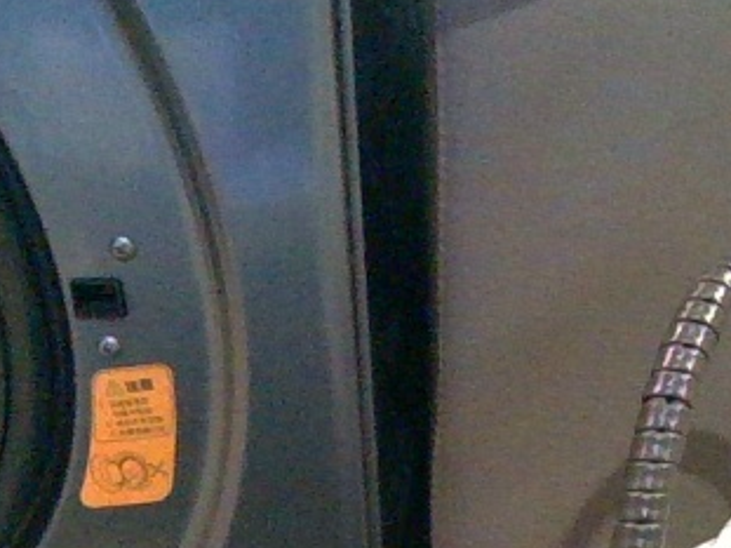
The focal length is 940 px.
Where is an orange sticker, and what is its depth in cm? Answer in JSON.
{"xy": [130, 466], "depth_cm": 35.4}
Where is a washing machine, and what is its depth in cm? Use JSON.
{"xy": [10, 306], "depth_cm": 32.8}
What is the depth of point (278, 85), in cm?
27.5
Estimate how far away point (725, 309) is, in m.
0.215
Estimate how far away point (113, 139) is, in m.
0.289
